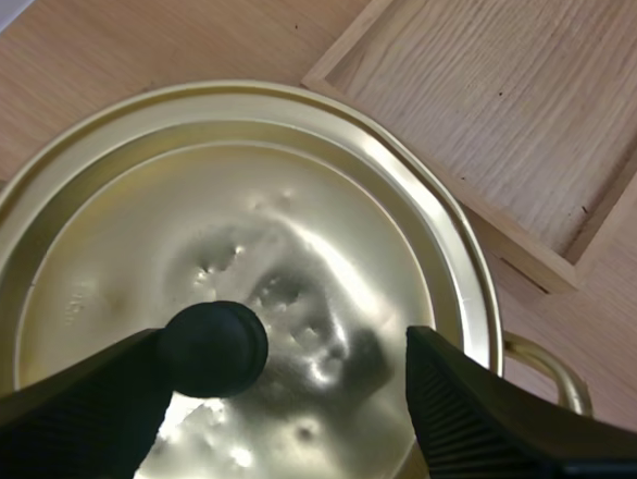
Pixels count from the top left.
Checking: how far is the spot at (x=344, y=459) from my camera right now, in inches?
approximately 5.1 in
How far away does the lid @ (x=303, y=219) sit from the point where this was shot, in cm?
approximately 13.9 cm
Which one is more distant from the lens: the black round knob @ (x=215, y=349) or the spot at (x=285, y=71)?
the spot at (x=285, y=71)
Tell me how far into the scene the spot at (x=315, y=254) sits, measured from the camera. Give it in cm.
approximately 13.6 cm
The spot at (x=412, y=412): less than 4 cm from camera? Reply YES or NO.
NO
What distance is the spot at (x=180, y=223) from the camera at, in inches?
approximately 5.4 in
